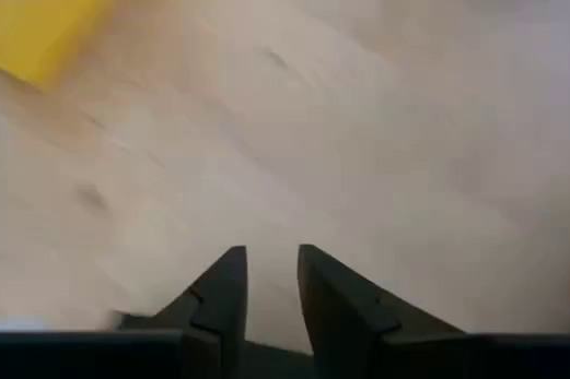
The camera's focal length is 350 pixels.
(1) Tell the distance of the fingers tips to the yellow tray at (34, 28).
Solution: 20.6 cm
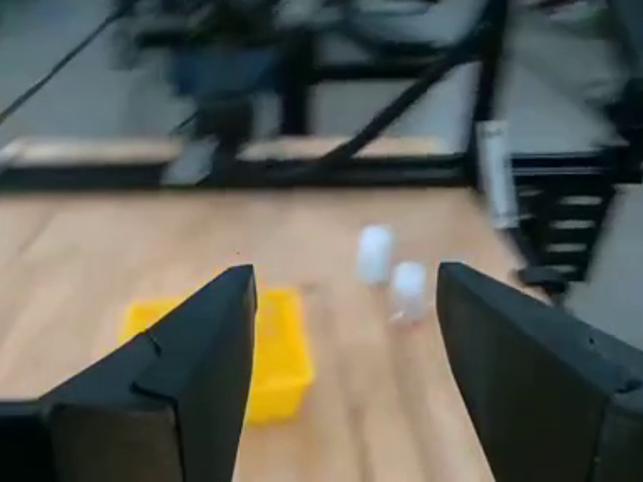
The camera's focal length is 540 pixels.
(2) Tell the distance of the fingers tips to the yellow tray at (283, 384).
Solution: 34.5 cm
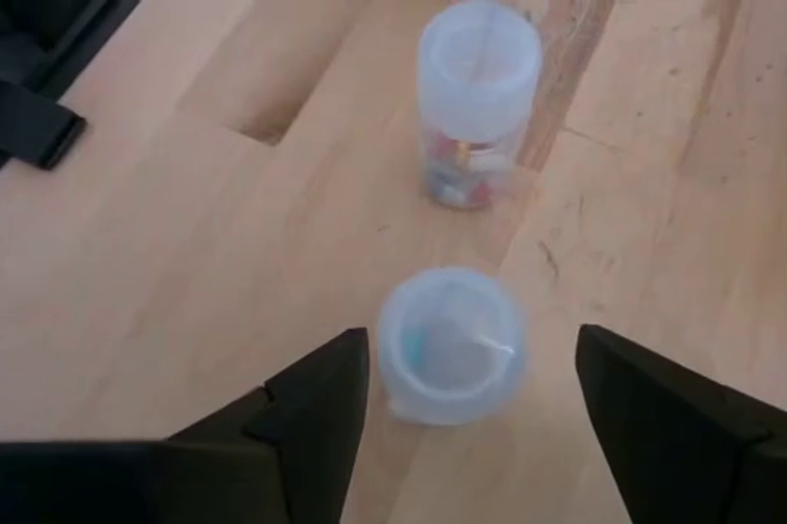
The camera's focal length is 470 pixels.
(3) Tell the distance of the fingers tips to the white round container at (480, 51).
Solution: 7.3 cm
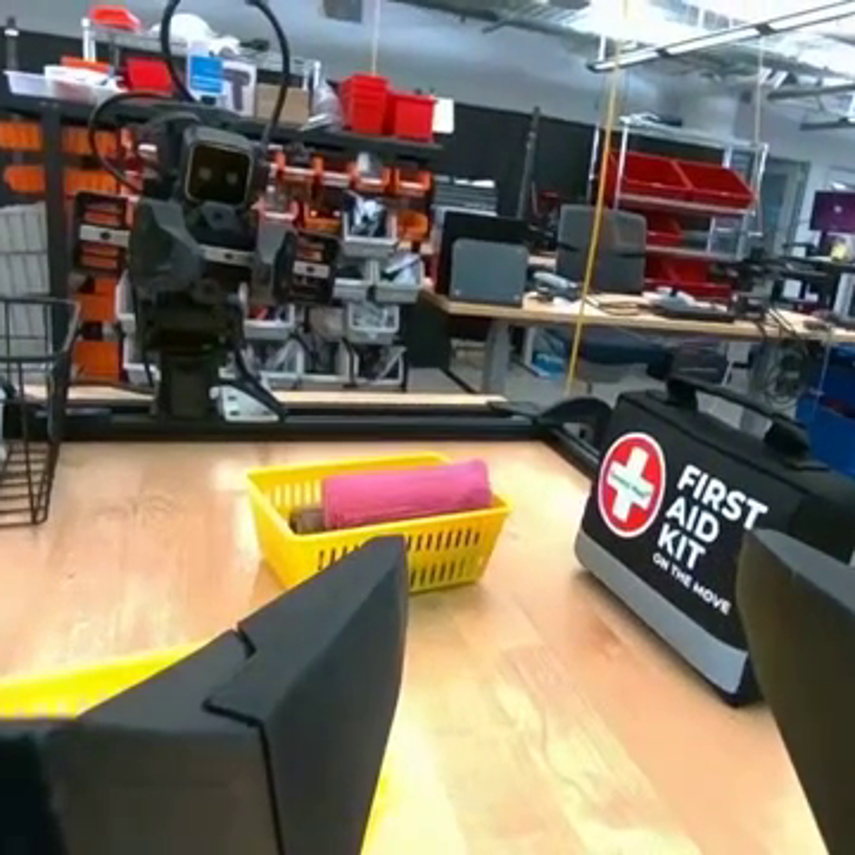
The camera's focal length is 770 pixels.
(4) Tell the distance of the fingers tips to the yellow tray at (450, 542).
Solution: 38.5 cm
